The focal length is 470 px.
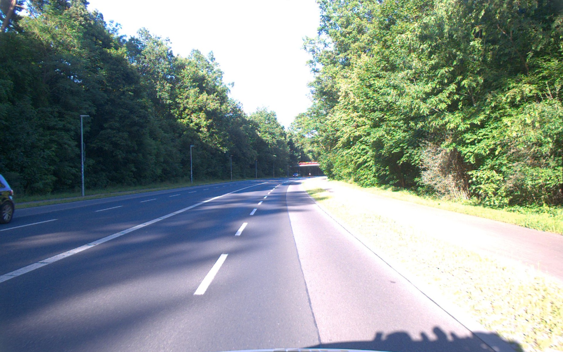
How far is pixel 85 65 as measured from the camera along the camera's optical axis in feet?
111

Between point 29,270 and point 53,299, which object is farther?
point 29,270

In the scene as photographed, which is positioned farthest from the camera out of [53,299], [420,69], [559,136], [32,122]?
[32,122]

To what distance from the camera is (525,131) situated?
15.8 metres

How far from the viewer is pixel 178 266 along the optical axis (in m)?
8.13

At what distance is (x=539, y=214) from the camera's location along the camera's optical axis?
15968mm

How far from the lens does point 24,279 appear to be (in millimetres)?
7007

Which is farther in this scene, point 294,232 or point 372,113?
point 372,113

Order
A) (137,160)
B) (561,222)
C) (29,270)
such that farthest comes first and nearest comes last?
1. (137,160)
2. (561,222)
3. (29,270)

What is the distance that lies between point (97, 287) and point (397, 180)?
105ft

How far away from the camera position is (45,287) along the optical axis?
6.54 metres

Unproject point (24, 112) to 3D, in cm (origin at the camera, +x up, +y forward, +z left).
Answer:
(354, 2893, 1598)

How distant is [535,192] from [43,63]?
31.6 m

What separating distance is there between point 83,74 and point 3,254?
27.3 meters

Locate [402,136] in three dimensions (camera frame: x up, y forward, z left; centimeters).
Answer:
(202, 2732, -672)

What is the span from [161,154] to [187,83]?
19776 mm

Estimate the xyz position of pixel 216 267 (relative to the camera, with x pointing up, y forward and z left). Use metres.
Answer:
(-1.52, 8.05, 1.19)

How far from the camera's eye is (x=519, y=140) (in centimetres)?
1515

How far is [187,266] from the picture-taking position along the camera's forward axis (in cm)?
817

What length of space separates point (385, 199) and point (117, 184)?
2981 centimetres

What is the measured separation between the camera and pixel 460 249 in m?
9.71

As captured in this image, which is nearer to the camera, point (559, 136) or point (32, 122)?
point (559, 136)

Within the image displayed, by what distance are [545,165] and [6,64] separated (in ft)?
107
